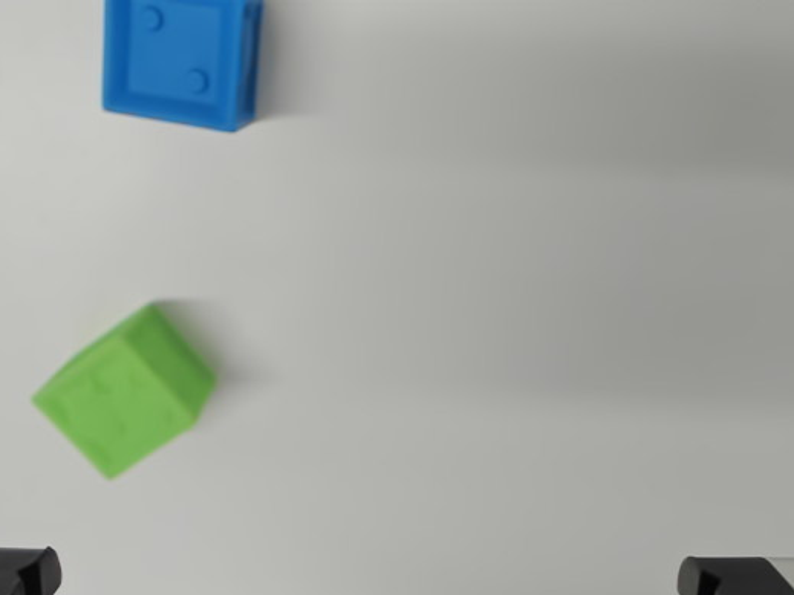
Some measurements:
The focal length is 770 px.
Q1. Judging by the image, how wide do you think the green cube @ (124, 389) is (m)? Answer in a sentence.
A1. A grasp on the green cube @ (124, 389) requires a jaw opening of about 0.074 meters.

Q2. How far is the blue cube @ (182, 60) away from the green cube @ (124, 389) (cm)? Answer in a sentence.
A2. Taking depth into account, the blue cube @ (182, 60) and the green cube @ (124, 389) are 14.6 centimeters apart.

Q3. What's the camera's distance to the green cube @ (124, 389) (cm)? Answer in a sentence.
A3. In camera coordinates, the green cube @ (124, 389) has a depth of 35.8 centimeters.

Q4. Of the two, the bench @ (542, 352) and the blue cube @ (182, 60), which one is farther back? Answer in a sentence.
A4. Measured from the camera, the farther of the bench @ (542, 352) and the blue cube @ (182, 60) is the bench.

